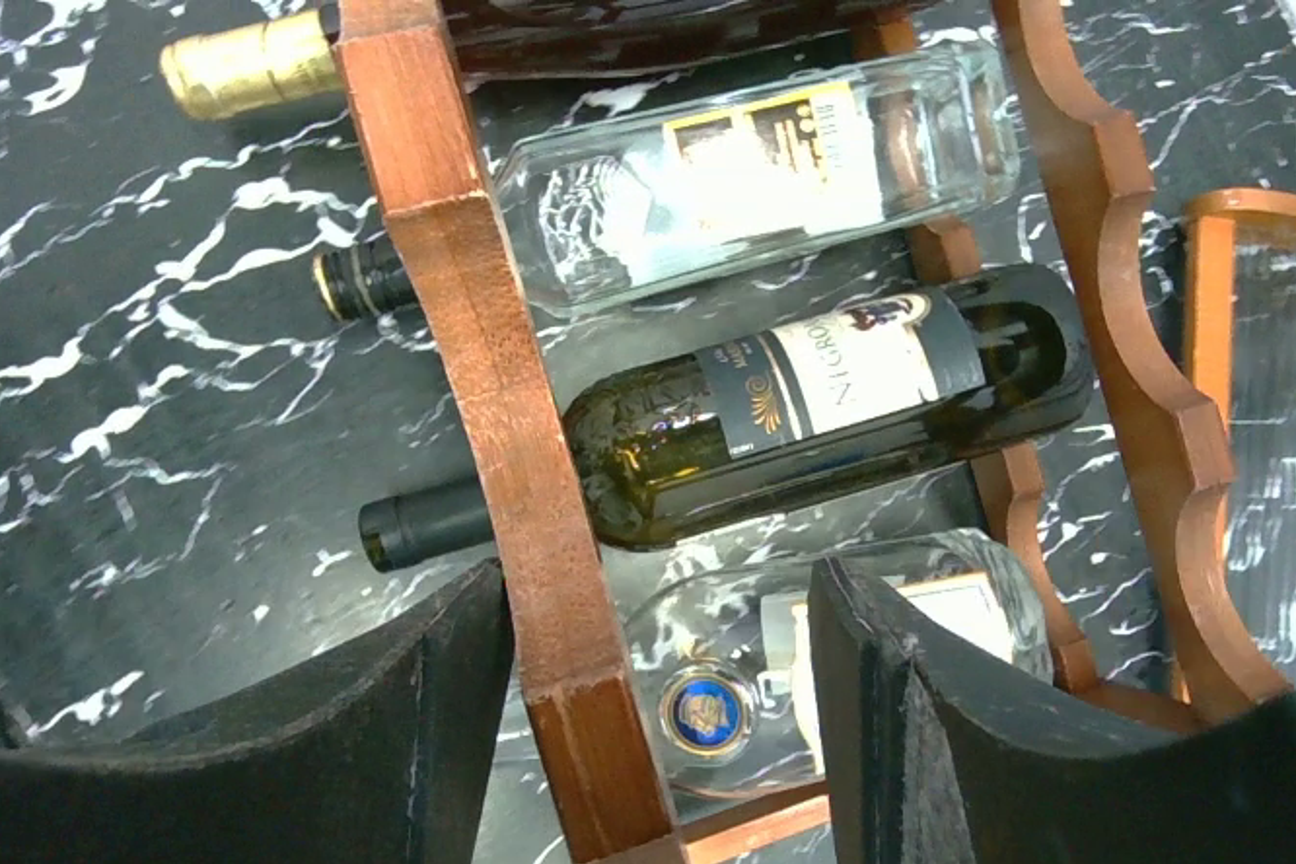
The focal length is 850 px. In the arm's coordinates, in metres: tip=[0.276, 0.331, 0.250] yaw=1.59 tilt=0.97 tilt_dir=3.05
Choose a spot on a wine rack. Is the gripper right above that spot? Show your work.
Wine rack: pixel (639, 855)
Where the gripper would land: (603, 562)
Gap right in the picture ≈ -0.007 m, ignoring height (the point only appears right of the landing spot because of the viewpoint)
Gap up in the picture ≈ -0.040 m
Picture right, in the arm's axes = (cos(yaw), sin(yaw)) = (cos(1.59), sin(1.59)) = (-0.019, 1.000)
Picture up, in the arm's axes = (-sin(yaw), cos(yaw)) = (-1.000, -0.019)
Move = gap right * picture right + gap up * picture up = -0.007 * (-0.019, 1.000) + (-0.040) * (-1.000, -0.019) = (0.040, -0.006) m
Target = tip + move = (0.276, 0.331) + (0.040, -0.006) = (0.316, 0.325) m
Length of the move = sqrt(0.040^2 + (-0.006)^2) = 0.040 m
Lined up (within 0.02 m)? 0.040 >= 0.02, so no
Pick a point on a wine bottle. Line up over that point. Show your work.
Wine bottle: pixel (244, 69)
Where the gripper would land: (603, 562)
Gap right in the picture ≈ -0.140 m
Gap up in the picture ≈ 0.187 m
Picture right, in the arm's axes = (cos(yaw), sin(yaw)) = (cos(1.59), sin(1.59)) = (-0.019, 1.000)
Picture up, in the arm's axes = (-sin(yaw), cos(yaw)) = (-1.000, -0.019)
Move = gap right * picture right + gap up * picture up = -0.140 * (-0.019, 1.000) + 0.187 * (-1.000, -0.019) = (-0.184, -0.144) m
Target = tip + move = (0.276, 0.331) + (-0.184, -0.144) = (0.092, 0.187) m
Length of the move = sqrt((-0.184)^2 + (-0.144)^2) = 0.234 m
Lined up before the move (within 0.02 m)? 0.234 >= 0.02, so no
